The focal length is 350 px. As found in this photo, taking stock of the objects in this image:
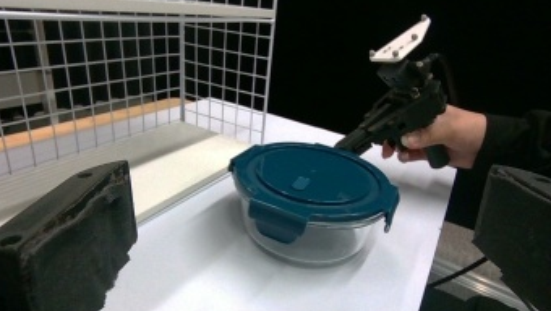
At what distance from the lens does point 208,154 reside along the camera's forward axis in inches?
18.37

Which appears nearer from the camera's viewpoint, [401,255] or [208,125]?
[401,255]

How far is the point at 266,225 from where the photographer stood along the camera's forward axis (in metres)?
0.287

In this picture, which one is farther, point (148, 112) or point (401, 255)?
point (148, 112)

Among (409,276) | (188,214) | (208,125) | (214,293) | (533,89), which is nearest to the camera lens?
(214,293)

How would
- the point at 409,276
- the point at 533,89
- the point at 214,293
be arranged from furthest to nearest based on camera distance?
the point at 533,89, the point at 409,276, the point at 214,293

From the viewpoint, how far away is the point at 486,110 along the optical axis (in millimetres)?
1091

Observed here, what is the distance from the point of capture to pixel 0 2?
0.191 metres

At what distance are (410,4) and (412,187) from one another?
33.00 inches

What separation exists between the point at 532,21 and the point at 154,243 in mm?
1121

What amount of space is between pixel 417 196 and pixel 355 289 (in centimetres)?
20.9

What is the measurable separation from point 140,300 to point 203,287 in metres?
0.047

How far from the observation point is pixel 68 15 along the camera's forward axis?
0.729 feet

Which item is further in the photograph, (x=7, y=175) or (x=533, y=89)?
(x=533, y=89)

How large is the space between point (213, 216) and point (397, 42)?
278 millimetres

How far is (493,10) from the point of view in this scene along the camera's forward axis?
0.997 metres

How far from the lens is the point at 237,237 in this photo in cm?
33.8

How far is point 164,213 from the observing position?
1.180ft

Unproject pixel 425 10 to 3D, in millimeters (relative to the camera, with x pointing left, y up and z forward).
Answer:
(-458, 443, 1086)

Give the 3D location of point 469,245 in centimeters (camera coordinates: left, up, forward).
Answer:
(-75.1, -35.0, 135.7)

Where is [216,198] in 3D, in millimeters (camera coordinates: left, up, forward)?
(67, -49, 398)

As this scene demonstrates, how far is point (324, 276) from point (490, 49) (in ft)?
3.345

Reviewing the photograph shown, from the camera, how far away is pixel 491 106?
1079 mm
